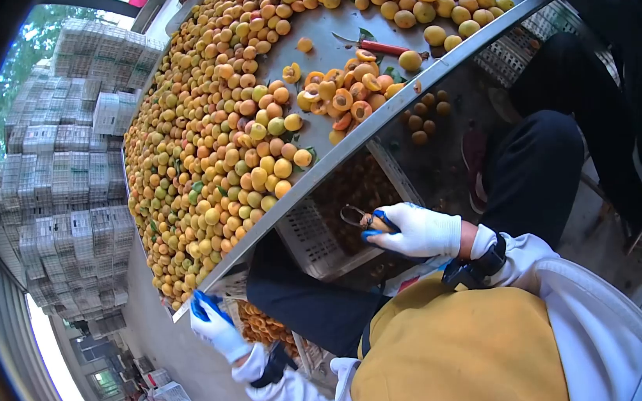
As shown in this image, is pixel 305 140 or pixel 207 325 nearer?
pixel 207 325

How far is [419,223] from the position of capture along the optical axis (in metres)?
0.29

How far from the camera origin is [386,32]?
0.38 meters

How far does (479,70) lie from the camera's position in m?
0.60

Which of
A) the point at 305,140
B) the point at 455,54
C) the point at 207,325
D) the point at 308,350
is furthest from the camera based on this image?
the point at 308,350

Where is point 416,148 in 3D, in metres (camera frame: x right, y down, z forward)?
(0.313, -0.175, 0.736)

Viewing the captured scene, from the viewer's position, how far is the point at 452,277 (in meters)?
0.27

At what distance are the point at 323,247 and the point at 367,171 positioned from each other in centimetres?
28.6

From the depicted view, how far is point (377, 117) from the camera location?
14.04 inches

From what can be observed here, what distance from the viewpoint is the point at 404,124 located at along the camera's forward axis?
0.72 m

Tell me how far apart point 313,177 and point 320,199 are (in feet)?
1.55

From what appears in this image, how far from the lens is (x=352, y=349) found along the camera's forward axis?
0.46 meters

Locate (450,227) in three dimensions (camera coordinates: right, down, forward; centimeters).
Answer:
(16.3, 3.4, 27.0)

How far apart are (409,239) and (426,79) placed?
0.24m

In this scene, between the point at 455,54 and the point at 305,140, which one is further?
the point at 305,140

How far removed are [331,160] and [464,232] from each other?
236 millimetres

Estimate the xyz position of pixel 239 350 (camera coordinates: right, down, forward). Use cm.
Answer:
(-13.8, 24.0, 31.8)

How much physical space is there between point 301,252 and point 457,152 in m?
0.58

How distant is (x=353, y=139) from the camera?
378 mm

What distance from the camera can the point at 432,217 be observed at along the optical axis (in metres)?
0.29

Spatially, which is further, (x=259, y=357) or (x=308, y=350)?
(x=308, y=350)

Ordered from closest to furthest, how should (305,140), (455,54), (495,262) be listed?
(495,262) < (455,54) < (305,140)

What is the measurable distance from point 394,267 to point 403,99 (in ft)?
2.13
